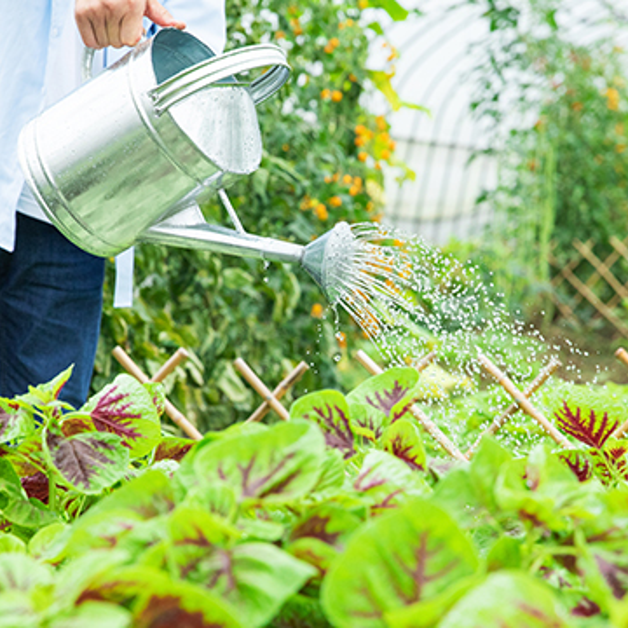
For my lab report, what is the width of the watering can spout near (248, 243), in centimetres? 3.2 centimetres
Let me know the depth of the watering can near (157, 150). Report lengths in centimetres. 176.1 centimetres
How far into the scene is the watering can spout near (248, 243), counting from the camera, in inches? 69.9 inches
